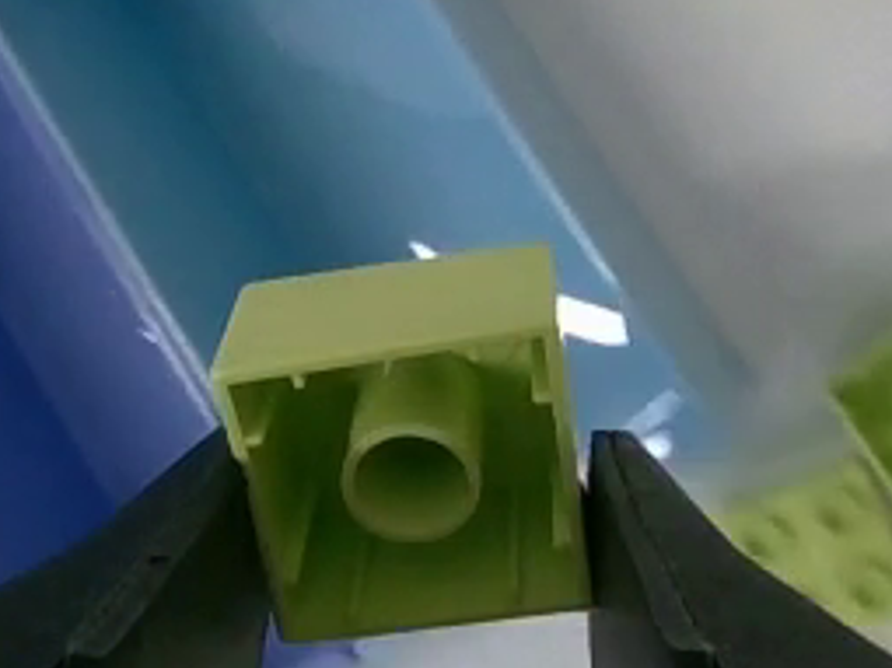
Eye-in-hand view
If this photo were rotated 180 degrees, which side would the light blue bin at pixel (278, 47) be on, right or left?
Right.

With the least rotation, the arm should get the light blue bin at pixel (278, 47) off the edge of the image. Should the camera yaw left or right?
Right.

